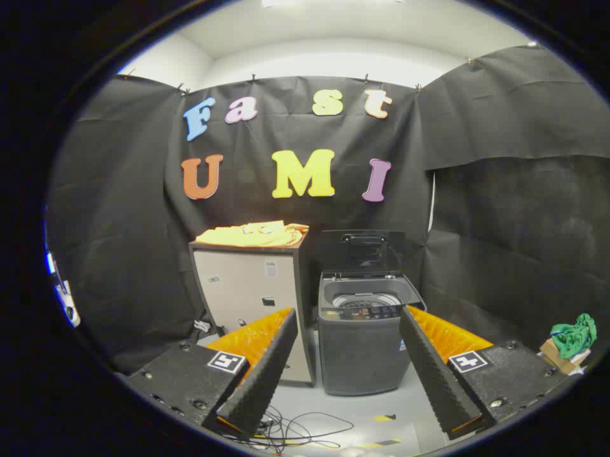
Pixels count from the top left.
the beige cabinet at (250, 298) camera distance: 673 mm
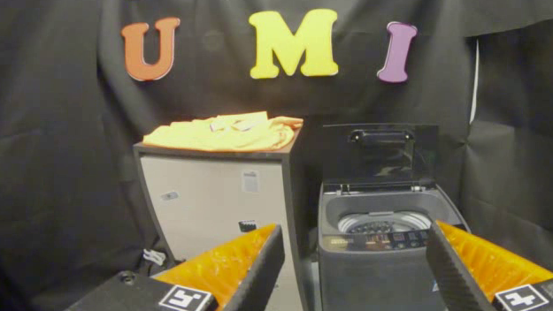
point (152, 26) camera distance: 1144 mm
